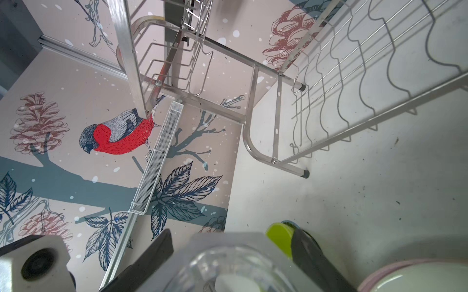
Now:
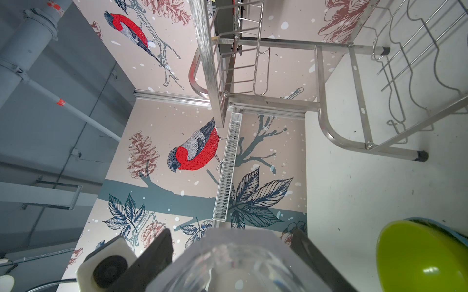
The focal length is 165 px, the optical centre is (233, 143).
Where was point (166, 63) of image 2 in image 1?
[97, 19]
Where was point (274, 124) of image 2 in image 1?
[214, 123]
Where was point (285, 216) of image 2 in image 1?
[208, 211]
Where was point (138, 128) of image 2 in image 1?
[39, 88]
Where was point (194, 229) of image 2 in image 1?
[104, 221]
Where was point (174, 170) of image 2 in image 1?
[88, 151]
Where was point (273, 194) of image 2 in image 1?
[201, 189]
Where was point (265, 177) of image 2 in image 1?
[196, 172]
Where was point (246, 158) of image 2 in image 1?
[180, 151]
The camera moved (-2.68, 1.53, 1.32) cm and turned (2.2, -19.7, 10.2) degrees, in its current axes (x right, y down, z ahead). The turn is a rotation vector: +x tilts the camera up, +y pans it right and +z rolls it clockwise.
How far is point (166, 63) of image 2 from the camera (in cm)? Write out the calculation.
In image 1: (97, 19)
Lens distortion: small, but non-square pixels can throw off triangulation
Depth ≈ 74.4 cm
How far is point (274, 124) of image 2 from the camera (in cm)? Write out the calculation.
In image 1: (214, 123)
Lens distortion: small
Without the rotation = (214, 123) rotated by (-2.2, 19.7, -10.2) degrees = (268, 128)
Shift in x = 268 - 274 = -6 px, too small to triangulate
Depth ≈ 87.5 cm
